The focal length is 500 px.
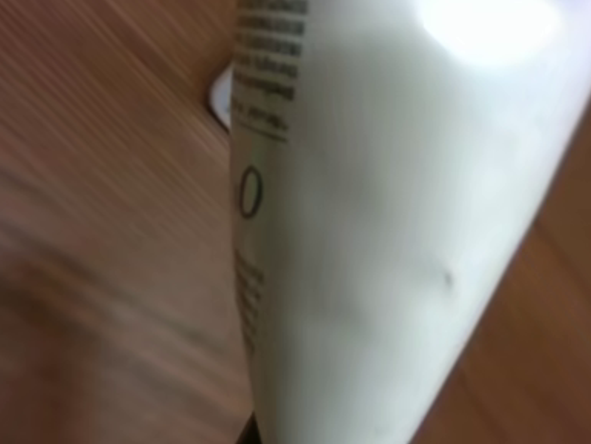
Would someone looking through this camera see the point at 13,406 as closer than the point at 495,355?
Yes

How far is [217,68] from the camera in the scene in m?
0.299

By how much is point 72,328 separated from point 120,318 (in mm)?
21

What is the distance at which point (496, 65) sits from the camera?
5.6cm

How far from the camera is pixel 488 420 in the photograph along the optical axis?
336 millimetres

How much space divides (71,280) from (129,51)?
127mm

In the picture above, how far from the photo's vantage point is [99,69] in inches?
10.46

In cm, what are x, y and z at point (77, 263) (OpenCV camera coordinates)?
(-10.2, 2.0, 23.9)

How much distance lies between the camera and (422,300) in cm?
6.0

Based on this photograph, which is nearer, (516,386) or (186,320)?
(186,320)

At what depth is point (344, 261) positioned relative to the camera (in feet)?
0.197

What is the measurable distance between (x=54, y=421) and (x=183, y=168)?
136 mm

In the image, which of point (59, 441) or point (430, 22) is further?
point (59, 441)

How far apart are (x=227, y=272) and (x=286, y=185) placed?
21.6 centimetres

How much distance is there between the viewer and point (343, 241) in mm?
60

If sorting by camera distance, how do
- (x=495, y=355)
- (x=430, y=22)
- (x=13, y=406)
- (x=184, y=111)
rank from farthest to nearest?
(x=495, y=355)
(x=184, y=111)
(x=13, y=406)
(x=430, y=22)

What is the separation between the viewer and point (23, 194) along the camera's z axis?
23.6 centimetres

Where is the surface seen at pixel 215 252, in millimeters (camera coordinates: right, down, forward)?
(-43, 17, 273)

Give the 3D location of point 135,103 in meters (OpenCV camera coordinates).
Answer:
(-0.085, -0.063, 0.271)

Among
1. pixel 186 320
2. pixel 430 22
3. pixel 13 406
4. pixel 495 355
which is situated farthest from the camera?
pixel 495 355

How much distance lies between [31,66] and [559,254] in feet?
1.329

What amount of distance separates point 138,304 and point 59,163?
0.078m

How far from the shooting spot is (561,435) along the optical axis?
0.366 meters
